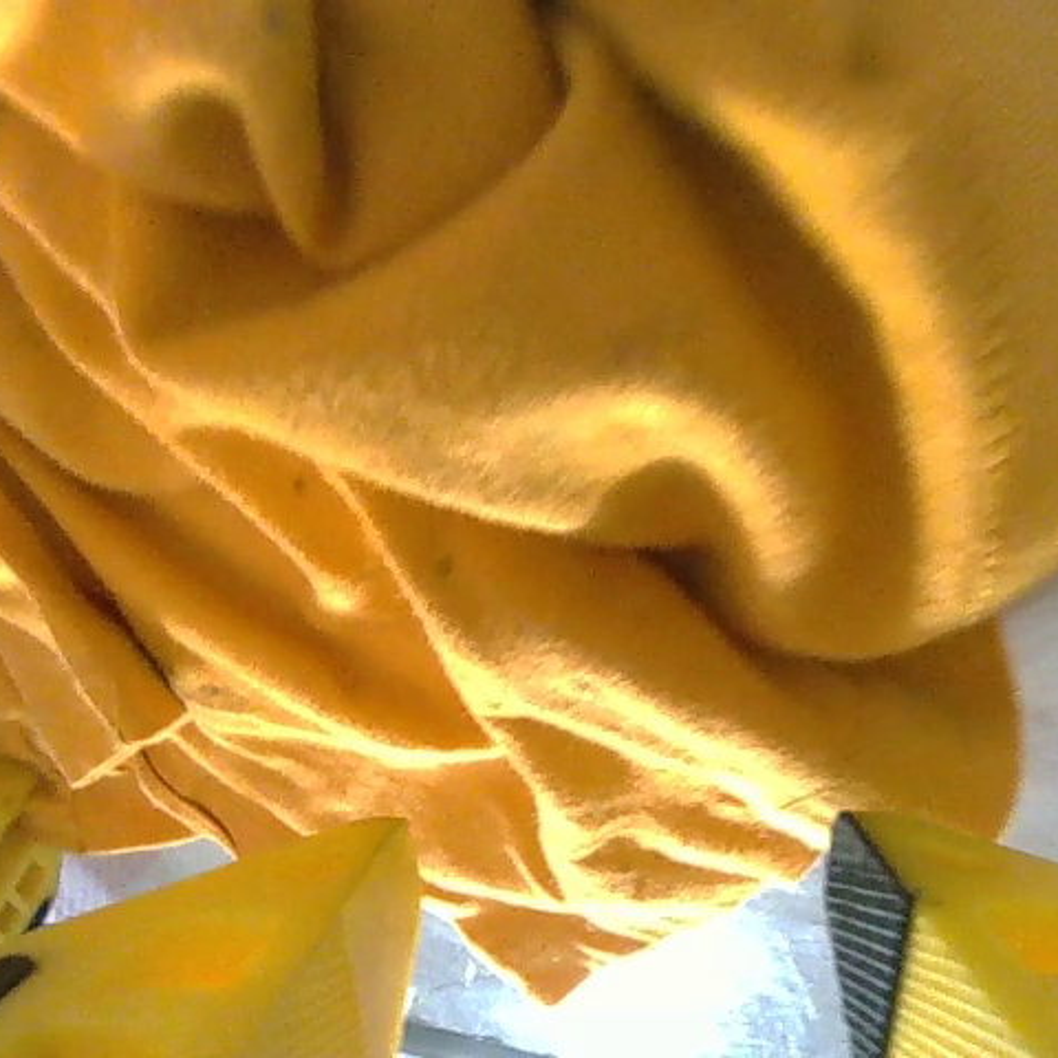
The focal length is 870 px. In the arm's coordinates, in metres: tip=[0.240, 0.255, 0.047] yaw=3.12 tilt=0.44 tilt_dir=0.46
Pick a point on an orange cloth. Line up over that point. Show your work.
Orange cloth: at (523, 428)
Where the gripper would land: (672, 748)
Error right in the picture ~ -0.012 m
Error up in the picture ~ 0.047 m
Picture right, in the arm's axes = (cos(yaw), sin(yaw)) = (cos(3.12), sin(3.12)) = (-1.000, 0.022)
Picture up, in the arm's axes = (-sin(yaw), cos(yaw)) = (-0.022, -1.000)
Move = error right * picture right + error up * picture up = -0.012 * (-1.000, 0.022) + 0.047 * (-0.022, -1.000) = (0.011, -0.047) m
Goal = tip + move = (0.240, 0.255) + (0.011, -0.047) = (0.251, 0.208) m
Length of the move = sqrt(0.011**2 + (-0.047)**2) = 0.048 m
Lined up before moving (within 0.02 m)? 0.048 >= 0.02, so no
